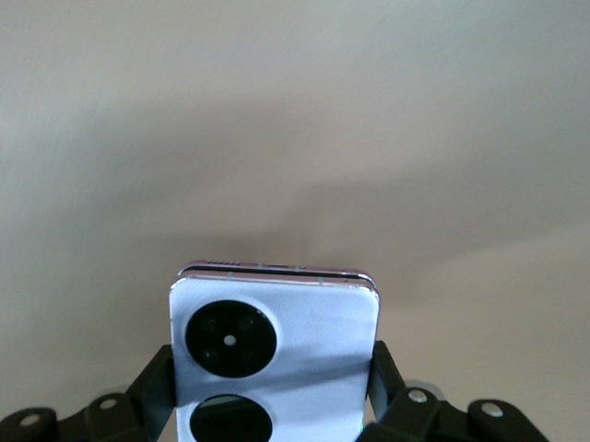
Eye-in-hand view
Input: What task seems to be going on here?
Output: The gripper seems to be holding or picking up a white phone.
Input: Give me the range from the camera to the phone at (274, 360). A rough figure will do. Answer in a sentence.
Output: The phone at (274, 360) lies at roughly 13 cm from the camera.
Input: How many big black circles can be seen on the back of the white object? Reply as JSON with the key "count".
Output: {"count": 2}
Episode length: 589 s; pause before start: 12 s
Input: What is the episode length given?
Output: The episode length is 589 s.
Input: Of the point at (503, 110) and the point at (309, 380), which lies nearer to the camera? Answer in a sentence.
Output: Comparing the point at (503, 110) with the point at (309, 380), the nearer to the camera is the point at (309, 380).
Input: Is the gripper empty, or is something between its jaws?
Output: something between its jaws
